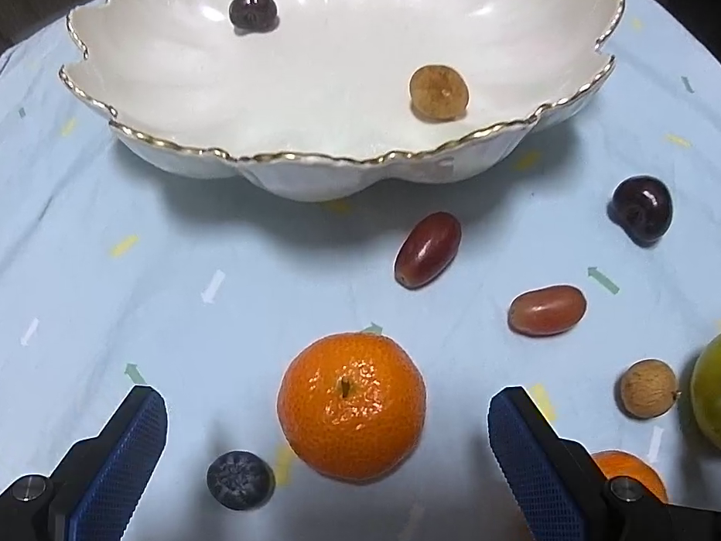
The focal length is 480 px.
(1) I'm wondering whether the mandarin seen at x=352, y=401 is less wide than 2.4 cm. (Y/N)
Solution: N
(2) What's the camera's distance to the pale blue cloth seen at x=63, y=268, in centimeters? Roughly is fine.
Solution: 21 cm from the camera.
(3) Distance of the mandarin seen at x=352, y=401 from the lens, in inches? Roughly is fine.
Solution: 5 in.
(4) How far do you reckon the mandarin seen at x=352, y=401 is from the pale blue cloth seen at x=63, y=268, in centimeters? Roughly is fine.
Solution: They're about 16 cm apart.
